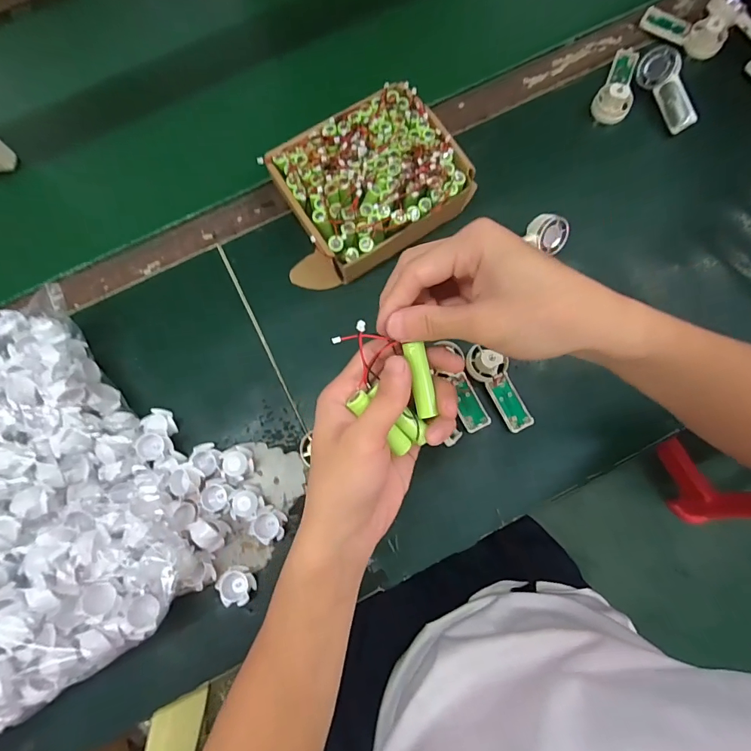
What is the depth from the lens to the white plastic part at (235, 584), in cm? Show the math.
Opposite edges: (214, 586), (257, 586)
Physical size across the line of sight ≈ 4.0 cm
Size in the image = 257 - 214 = 43 px
Focal length ≈ 430 px
Distance from the camera = focal length × physical size / size in the image = 430 × 4.0 / 43 = 40.0 cm
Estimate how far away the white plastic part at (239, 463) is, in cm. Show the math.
Opposite edges: (238, 445), (238, 481)
Physical size across the line of sight ≈ 3.5 cm
Size in the image = 481 - 445 = 36 px
Distance from the camera = focal length × physical size / size in the image = 430 × 3.5 / 36 = 41.8 cm
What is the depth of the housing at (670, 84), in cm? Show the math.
Opposite edges: (646, 52), (694, 124)
Physical size across the line of sight ≈ 9.7 cm
Size in the image = √((694 - 646)² + (124 - 52)²) = 87 px
Distance from the camera = focal length × physical size / size in the image = 430 × 9.7 / 87 = 47.9 cm
